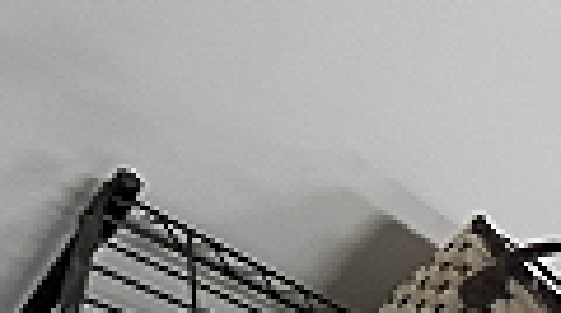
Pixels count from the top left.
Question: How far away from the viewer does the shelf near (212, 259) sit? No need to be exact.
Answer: approximately 48 cm

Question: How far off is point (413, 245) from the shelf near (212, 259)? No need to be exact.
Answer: approximately 26 cm

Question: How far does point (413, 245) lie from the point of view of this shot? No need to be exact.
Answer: approximately 55 cm

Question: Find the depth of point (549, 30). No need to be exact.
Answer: approximately 46 cm

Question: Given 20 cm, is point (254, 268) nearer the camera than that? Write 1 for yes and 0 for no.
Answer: 0

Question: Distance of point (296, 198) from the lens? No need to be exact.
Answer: approximately 48 cm

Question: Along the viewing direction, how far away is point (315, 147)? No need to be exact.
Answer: approximately 46 cm

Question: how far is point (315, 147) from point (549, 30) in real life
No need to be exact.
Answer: approximately 28 cm

